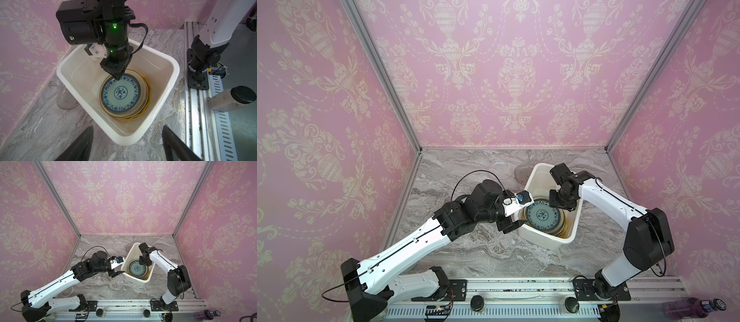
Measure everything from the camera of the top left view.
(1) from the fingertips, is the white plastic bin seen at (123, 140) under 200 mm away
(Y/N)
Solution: Y
